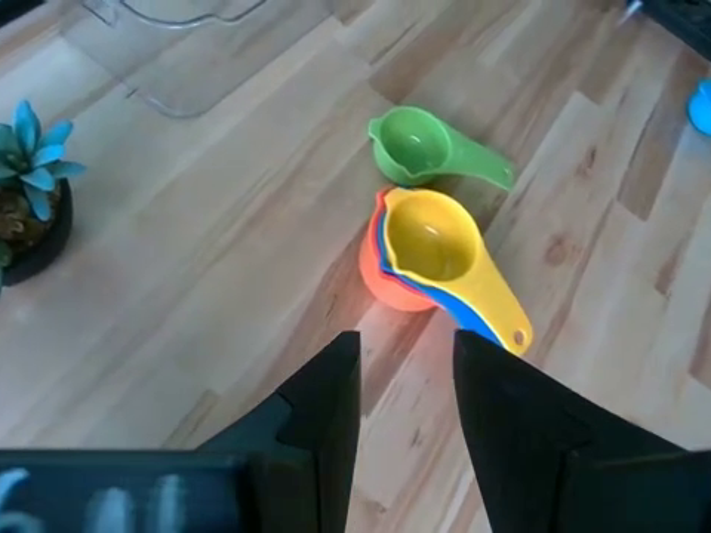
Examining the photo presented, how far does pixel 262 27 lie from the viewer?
0.448 metres

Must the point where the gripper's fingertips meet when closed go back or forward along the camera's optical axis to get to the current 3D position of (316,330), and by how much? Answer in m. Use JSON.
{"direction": "forward", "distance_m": 0.245}

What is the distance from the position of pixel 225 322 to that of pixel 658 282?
0.397 m

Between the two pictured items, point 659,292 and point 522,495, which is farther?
point 659,292

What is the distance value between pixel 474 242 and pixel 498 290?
0.038 metres

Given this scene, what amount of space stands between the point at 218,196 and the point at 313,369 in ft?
1.038

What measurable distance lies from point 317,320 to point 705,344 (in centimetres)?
36.4

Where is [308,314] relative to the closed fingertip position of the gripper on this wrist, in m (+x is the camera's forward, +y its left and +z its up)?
(0.248, 0.047, -0.016)

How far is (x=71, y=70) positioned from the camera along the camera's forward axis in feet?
1.261

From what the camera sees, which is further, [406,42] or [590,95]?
[590,95]

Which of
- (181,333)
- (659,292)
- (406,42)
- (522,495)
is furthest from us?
(406,42)

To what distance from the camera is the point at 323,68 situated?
446 millimetres

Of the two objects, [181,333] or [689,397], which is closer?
[181,333]

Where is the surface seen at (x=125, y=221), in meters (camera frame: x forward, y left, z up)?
(0.350, 0.166, 0.033)

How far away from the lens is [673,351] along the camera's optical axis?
0.422m

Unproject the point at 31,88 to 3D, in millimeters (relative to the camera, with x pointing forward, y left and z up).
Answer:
(371, 247, 136)

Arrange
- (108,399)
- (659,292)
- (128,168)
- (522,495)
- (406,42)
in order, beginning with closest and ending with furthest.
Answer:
(522,495) → (108,399) → (128,168) → (659,292) → (406,42)

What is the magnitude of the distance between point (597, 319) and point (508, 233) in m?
0.108

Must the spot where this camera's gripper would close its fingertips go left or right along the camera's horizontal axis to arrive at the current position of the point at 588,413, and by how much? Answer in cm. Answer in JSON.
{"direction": "right", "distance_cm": 2.0}

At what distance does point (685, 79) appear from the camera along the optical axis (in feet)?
1.901

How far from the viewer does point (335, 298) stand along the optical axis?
14.42 inches

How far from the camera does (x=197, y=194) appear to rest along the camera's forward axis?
37.1 centimetres

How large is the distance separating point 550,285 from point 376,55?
274 millimetres

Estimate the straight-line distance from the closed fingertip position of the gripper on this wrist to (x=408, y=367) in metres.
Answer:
0.258

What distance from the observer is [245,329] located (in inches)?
13.46

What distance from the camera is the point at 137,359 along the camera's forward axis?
31.8 cm

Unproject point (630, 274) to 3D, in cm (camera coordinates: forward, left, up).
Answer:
(44.3, -25.9, -0.8)
